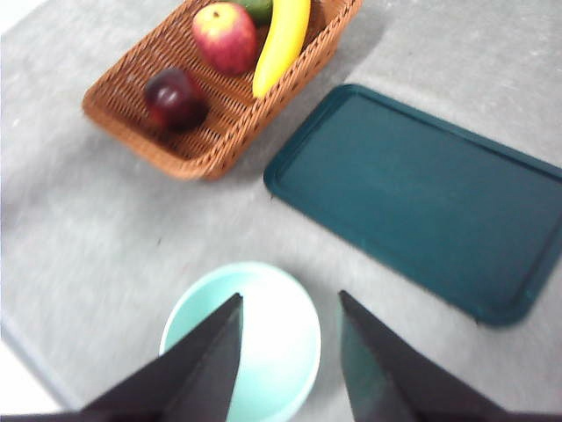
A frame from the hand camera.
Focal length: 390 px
1. Which is in closer range of the fingertips, the flat dark teal tray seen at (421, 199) or the dark maroon plum?
The flat dark teal tray
2. The basket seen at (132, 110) is on the left or the right of the end effector?
Left
3. Is the yellow banana at a distance of less than 70 cm from the tips of the gripper fingers? Reply YES or NO.
YES
4. The red-yellow apple sideways from the fingers: how far?
Left: 6.8 cm
5. How far ahead of the fingertips is the red-yellow apple, measured along the gripper's pointing direction?
36.1 cm
6. What advance is still needed to bring the fingertips level with the basket?
37.0 cm
